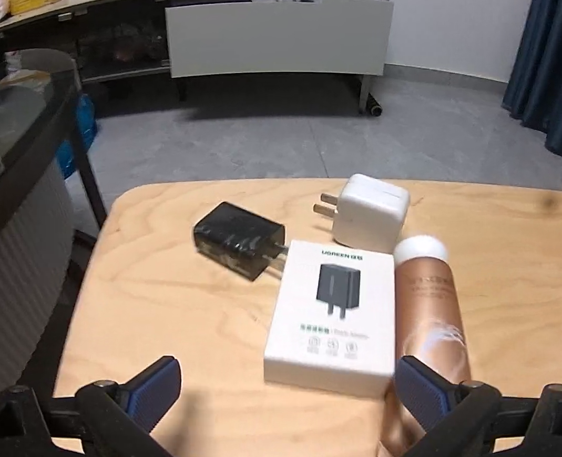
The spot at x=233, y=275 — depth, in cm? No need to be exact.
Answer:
24
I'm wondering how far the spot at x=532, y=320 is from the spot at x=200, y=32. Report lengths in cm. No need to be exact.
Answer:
102
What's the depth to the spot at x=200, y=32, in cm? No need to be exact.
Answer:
95
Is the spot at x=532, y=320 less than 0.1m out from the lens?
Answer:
no
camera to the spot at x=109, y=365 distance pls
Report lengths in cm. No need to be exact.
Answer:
19
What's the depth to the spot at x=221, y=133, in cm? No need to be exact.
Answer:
116
